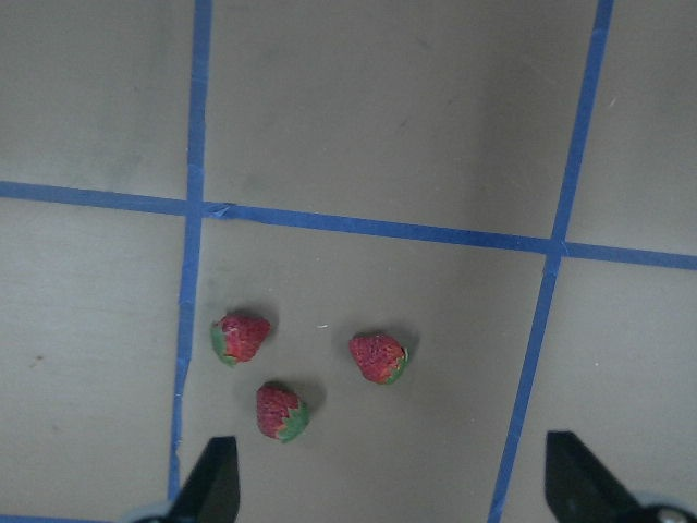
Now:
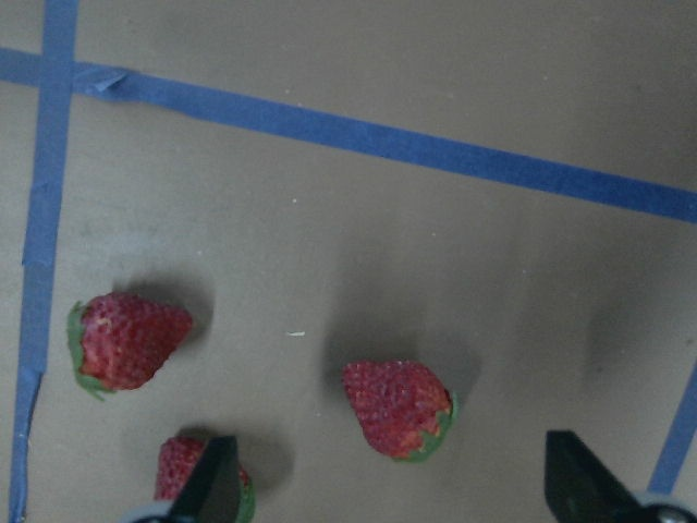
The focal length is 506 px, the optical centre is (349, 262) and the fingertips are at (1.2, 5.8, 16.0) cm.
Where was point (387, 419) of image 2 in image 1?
[373, 363]
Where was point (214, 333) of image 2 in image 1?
[280, 330]
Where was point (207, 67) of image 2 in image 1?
[269, 198]
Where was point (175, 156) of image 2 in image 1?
[255, 243]
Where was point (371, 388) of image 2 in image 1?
[364, 349]
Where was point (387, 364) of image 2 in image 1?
[371, 337]
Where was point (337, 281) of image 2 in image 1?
[342, 297]
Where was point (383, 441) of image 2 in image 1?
[372, 375]
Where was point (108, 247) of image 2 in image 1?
[222, 291]
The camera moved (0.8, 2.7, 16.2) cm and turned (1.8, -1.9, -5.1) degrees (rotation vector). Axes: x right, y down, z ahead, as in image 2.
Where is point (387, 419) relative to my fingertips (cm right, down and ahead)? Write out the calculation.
In image 1: (373, 363)
Lens distortion: small
With the camera's turn undone = (373, 363) rotated by (-1.8, 1.9, 5.1) degrees = (380, 382)
Shift in y = 382 - 419 = -37 px
Pixels from centre = 382 - 262 = 120 px
Depth = (focal length · move down - pixels from centre · move ahead) / shift = (506 · 2.7 - 120 · 16.2) / (-37) = (1366.2 - 1944) / (-37) = -577.8 / (-37) = 15.6 cm
Right of the camera = (x - centre x) · depth / focal length = (387 - 349) · 15.6 / 506 = 1.2 cm
Down from the camera = (y - centre y) · depth / focal length = (419 - 262) · 15.6 / 506 = 4.8 cm
From the fingertips = (right, down, depth) - fingertips = (1.2, 4.8, 15.6) - (1.2, 5.8, 16.0) = (0.0, -1.0, -0.4) cm
Is that point where the fingertips would close? maybe
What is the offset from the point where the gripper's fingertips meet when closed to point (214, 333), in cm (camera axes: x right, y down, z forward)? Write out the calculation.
In image 1: (280, 330)
Lens distortion: small
With the camera's turn undone = (280, 330) rotated by (-1.8, 1.9, 5.1) degrees = (290, 340)
Shift in x = 290 - 214 = 76 px
Pixels from centre = 290 - 349 = -59 px
Depth = (focal length · move right - pixels from centre · move ahead) / shift = (506 · 0.8 - (-59) · 16.2) / 76 = (404.8 - (-955.8)) / 76 = 1360.6 / 76 = 17.9 cm
Right of the camera = (x - centre x) · depth / focal length = (214 - 349) · 17.9 / 506 = -4.8 cm
Down from the camera = (y - centre y) · depth / focal length = (333 - 262) · 17.9 / 506 = 2.5 cm
From the fingertips = (right, down, depth) - fingertips = (-4.8, 2.5, 17.9) - (1.2, 5.8, 16.0) = (-6.0, -3.3, 1.9) cm
Is that point where the fingertips would close? no
